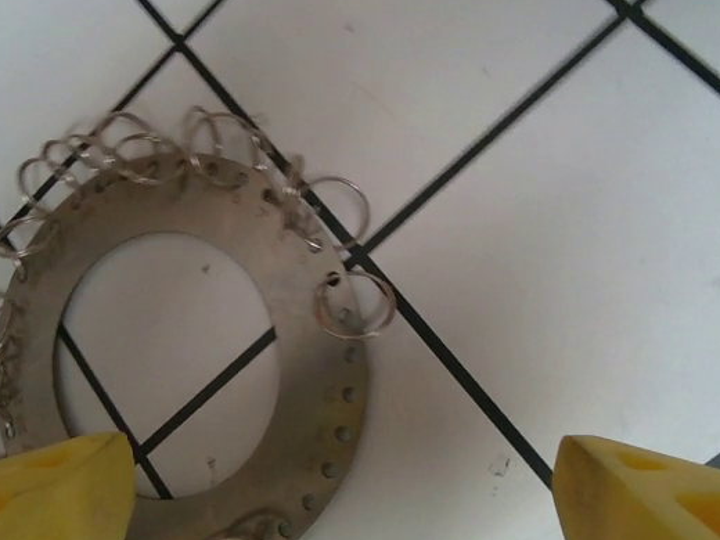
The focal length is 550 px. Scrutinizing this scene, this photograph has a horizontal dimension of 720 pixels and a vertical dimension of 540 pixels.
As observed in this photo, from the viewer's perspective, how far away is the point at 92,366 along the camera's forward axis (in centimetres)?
18.7

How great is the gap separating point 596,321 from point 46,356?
0.181 meters

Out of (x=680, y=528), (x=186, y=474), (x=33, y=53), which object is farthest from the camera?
(x=33, y=53)

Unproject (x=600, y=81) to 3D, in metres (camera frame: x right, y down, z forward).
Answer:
(0.065, -0.051, 0.151)

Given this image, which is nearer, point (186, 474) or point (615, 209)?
point (615, 209)

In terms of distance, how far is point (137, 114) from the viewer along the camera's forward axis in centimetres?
18.9

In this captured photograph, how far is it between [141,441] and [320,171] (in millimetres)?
107

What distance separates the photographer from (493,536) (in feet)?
0.490

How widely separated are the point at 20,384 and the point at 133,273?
2.40 inches

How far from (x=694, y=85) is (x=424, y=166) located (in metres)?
0.072

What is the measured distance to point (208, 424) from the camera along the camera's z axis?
6.84 inches

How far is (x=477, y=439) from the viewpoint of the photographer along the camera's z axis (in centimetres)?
15.3

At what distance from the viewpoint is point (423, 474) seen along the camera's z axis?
0.156 meters

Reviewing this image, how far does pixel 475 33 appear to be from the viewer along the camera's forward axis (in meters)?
0.160

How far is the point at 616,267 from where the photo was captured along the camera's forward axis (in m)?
0.146

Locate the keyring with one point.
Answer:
(317, 384)

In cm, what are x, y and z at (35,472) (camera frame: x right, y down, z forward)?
(-4.5, 2.8, 7.4)

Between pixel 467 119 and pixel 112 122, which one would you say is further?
pixel 112 122
